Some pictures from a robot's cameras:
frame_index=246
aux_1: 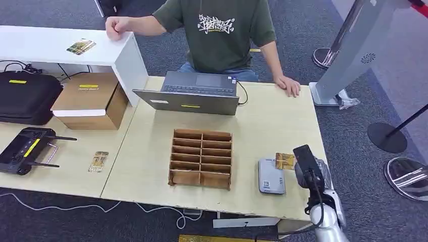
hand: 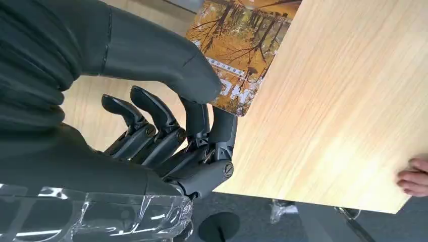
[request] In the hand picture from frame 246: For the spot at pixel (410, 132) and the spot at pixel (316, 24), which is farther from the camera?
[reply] spot at pixel (410, 132)
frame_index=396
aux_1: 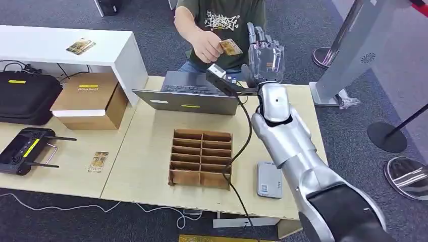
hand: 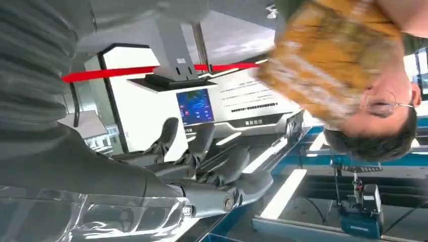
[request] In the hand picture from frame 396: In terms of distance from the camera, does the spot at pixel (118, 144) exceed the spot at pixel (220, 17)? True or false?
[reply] True
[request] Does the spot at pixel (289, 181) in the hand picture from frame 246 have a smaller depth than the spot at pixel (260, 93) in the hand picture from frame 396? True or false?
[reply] True
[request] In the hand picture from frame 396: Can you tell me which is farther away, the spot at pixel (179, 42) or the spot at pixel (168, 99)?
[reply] spot at pixel (168, 99)
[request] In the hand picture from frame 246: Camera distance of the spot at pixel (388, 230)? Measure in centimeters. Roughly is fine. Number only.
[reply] 205
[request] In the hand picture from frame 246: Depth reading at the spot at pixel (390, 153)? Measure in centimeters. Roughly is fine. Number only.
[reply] 31
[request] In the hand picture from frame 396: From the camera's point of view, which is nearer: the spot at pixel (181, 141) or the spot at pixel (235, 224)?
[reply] spot at pixel (235, 224)
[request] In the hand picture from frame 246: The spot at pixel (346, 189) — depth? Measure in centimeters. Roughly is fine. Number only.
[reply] 33
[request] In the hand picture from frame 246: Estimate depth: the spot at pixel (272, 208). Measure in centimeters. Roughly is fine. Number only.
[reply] 147
